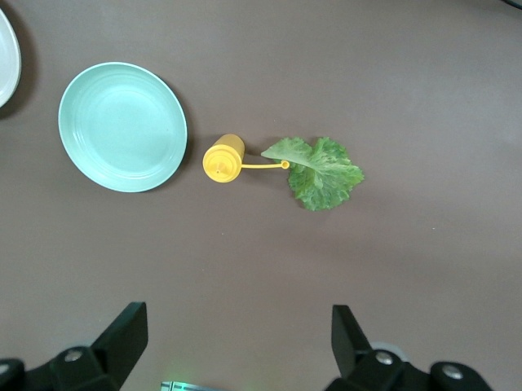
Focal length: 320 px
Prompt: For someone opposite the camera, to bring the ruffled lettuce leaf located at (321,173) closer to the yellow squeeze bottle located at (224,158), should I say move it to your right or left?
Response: right

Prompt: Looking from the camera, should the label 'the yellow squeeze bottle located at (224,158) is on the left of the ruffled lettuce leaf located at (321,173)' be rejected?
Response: no

